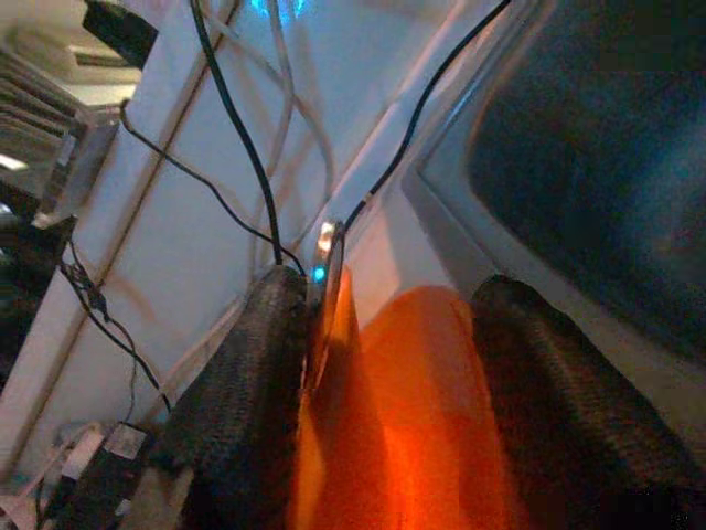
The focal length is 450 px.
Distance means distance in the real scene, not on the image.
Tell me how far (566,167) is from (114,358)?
1.689 ft

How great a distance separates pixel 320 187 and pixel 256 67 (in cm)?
12.4

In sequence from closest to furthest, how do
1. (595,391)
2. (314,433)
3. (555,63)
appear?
(595,391) < (314,433) < (555,63)

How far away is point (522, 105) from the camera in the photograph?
318 mm

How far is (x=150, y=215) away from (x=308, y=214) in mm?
159

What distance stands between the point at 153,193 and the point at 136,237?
0.178 ft

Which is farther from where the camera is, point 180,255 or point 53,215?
point 180,255

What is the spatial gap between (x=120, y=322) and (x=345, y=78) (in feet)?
1.191

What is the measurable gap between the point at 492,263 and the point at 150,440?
49.4 centimetres

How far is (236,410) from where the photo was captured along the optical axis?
60 mm

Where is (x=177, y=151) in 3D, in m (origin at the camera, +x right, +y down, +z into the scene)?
(-0.171, -0.112, 0.424)

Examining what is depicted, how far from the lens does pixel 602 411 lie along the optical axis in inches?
2.42

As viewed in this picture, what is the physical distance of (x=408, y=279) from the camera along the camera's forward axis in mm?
263

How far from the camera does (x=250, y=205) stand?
1.477ft

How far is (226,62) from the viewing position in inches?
15.50

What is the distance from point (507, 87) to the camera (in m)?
0.319

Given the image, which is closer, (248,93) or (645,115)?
(645,115)

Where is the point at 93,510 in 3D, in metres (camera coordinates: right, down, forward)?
(-0.277, 0.254, 0.469)

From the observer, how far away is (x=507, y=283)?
0.296 feet

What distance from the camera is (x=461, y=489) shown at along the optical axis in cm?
9.2

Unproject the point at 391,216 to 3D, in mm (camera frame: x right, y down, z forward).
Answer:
(28, -42, 357)

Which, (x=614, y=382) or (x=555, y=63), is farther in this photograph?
(x=555, y=63)

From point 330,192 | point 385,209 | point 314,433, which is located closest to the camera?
point 314,433
